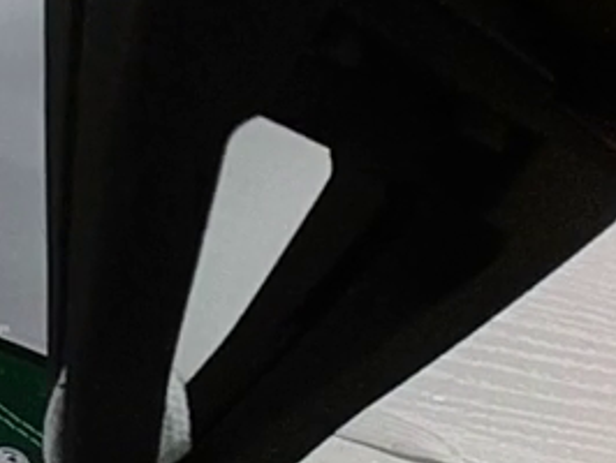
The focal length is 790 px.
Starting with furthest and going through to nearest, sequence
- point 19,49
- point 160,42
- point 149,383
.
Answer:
1. point 19,49
2. point 149,383
3. point 160,42

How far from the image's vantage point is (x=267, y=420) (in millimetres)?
93

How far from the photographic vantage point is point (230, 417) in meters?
0.095

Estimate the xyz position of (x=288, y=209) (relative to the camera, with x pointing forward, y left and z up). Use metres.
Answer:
(0.251, 0.006, 0.007)

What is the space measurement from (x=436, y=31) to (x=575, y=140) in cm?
2.3

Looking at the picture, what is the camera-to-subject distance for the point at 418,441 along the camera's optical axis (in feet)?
0.741

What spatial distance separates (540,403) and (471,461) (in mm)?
31

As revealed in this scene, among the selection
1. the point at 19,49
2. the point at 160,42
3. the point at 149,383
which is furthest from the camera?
the point at 19,49

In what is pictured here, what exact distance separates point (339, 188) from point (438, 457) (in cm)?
13.8

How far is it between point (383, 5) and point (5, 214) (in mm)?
192

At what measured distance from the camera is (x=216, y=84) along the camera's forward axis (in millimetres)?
64

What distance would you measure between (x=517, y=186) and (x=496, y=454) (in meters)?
0.167

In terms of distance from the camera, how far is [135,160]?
0.066 m

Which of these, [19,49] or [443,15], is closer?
[443,15]

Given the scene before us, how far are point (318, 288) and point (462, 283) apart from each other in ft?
0.066

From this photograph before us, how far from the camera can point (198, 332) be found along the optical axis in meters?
0.226

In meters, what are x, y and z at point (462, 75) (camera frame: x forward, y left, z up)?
(0.072, -0.015, 0.014)

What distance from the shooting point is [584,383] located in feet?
0.806

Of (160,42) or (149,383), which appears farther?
(149,383)

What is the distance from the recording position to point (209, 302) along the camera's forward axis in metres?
0.231

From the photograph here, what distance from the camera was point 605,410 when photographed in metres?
0.243

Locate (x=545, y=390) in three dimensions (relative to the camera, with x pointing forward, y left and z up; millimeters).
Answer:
(242, -76, -50)
